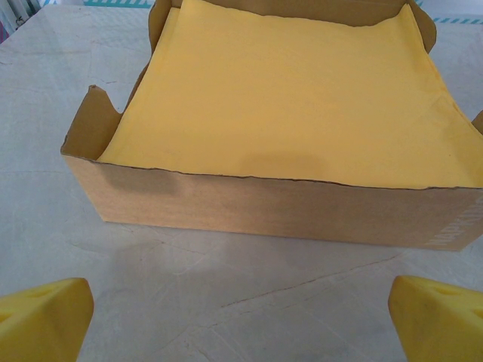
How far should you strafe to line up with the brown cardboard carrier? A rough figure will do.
It's 92 mm to the right.
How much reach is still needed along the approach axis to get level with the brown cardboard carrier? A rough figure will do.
48 mm in the pointing direction.
